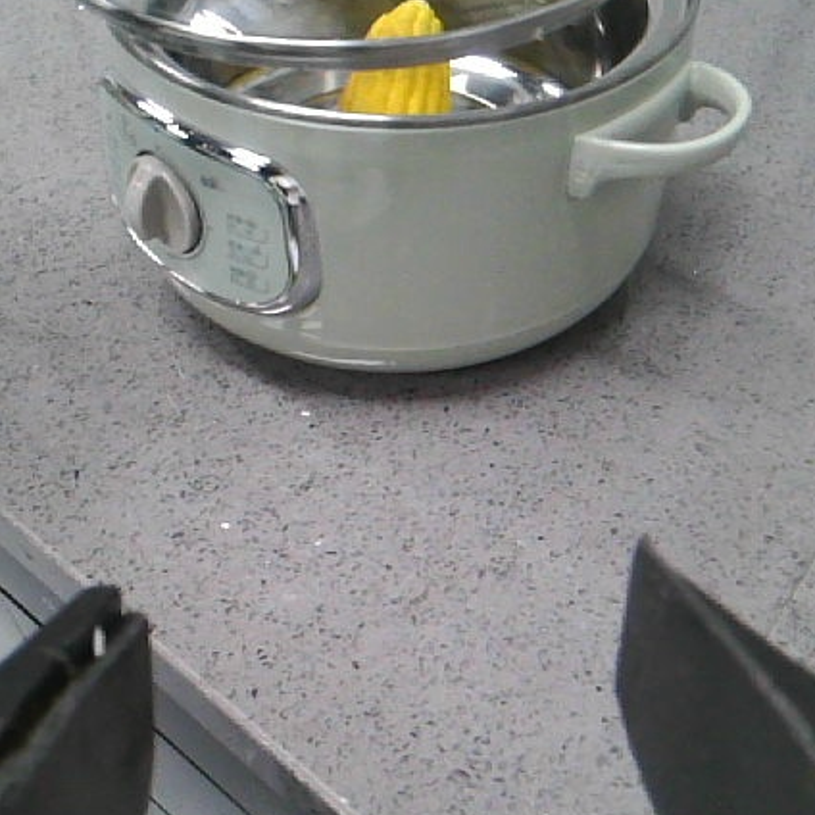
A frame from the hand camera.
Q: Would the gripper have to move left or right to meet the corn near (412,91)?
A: The answer is right.
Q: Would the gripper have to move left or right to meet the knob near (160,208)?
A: The answer is left.
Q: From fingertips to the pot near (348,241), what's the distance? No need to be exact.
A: About 23cm straight-line.
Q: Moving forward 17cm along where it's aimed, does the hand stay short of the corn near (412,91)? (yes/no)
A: yes
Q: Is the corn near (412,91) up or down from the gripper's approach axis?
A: You'd move up.
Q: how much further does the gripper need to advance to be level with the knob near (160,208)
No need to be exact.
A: The knob near (160,208): 26cm.
